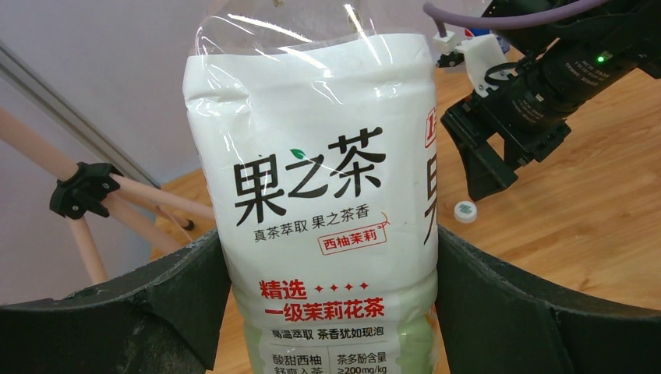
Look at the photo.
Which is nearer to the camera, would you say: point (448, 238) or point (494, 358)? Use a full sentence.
Depth-wise, of point (448, 238) and point (494, 358), the nearer is point (494, 358).

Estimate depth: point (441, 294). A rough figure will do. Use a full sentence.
Point (441, 294) lies at roughly 12 cm from the camera.

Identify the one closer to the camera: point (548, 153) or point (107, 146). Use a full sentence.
Comparing point (548, 153) and point (107, 146), the smaller distance from the camera belongs to point (548, 153).

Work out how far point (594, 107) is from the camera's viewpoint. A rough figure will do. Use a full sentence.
Point (594, 107) sits 51 cm from the camera.

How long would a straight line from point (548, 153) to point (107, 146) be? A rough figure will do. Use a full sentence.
The Euclidean distance from point (548, 153) to point (107, 146) measures 75 cm.

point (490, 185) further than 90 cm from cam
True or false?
false

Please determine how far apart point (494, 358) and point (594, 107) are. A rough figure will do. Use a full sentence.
The real-world distance between point (494, 358) and point (594, 107) is approximately 58 cm.

